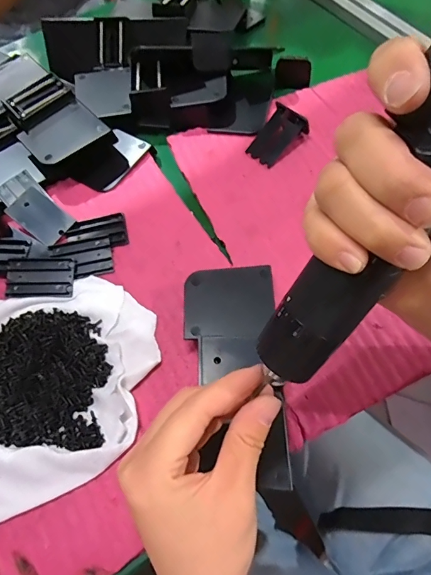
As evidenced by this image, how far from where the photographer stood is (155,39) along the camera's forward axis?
0.465 meters

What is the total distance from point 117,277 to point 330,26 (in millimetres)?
445

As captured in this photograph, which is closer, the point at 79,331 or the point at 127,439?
the point at 127,439

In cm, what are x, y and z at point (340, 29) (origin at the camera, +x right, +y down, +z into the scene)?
(16.0, -33.1, 53.8)

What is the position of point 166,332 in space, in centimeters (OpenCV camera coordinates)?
(-4.0, 3.7, 34.2)

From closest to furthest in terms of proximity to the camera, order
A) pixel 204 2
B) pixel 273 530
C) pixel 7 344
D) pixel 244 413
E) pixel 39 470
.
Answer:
pixel 244 413
pixel 39 470
pixel 7 344
pixel 273 530
pixel 204 2

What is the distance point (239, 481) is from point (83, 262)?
23.4cm

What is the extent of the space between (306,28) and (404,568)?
0.637 meters

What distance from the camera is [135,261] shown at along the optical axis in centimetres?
37.2

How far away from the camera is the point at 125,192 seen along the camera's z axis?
40.8 cm

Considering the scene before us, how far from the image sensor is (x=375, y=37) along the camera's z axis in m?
0.521

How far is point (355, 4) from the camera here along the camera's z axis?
553mm

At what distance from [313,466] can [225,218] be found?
337mm

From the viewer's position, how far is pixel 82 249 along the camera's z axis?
368 mm

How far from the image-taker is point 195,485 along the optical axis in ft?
0.665

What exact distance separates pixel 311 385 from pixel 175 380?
0.338ft

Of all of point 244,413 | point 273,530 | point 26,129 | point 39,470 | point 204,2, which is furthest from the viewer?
point 204,2

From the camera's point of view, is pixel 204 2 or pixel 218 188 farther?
pixel 204 2

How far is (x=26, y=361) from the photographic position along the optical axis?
0.319 meters

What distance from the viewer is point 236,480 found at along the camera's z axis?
20.9 cm

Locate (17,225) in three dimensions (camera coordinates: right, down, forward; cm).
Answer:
(-18.0, -5.7, 38.3)

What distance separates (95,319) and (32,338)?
0.049 meters
